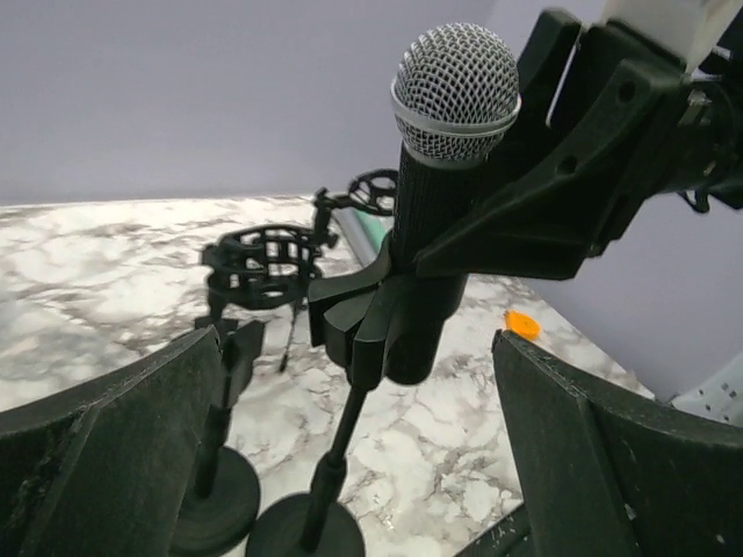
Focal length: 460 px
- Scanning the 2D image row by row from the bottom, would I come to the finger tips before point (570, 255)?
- Yes.
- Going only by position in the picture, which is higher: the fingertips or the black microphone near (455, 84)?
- The black microphone near (455, 84).
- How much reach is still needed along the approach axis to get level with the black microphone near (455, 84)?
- 8.5 cm.
